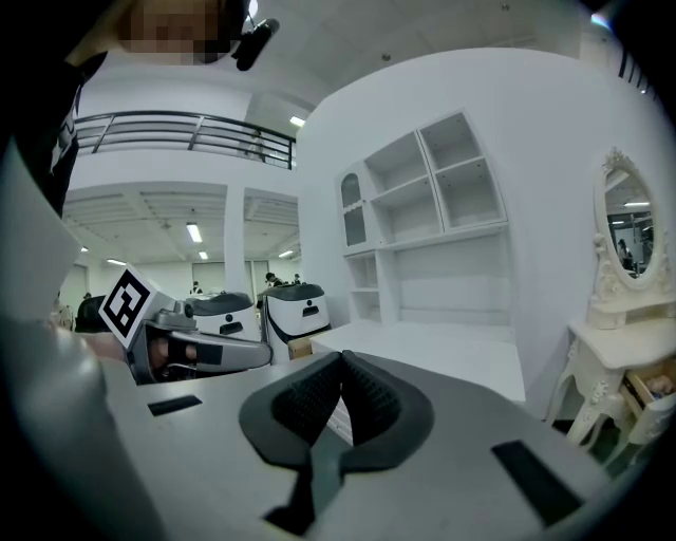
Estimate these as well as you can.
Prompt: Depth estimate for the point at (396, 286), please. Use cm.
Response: Roughly 115.1cm from the viewpoint.

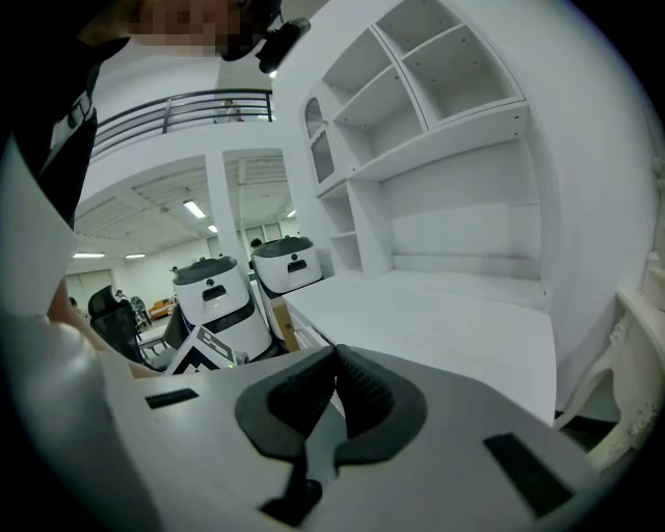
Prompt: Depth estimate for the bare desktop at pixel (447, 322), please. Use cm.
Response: Roughly 36.0cm from the viewpoint.

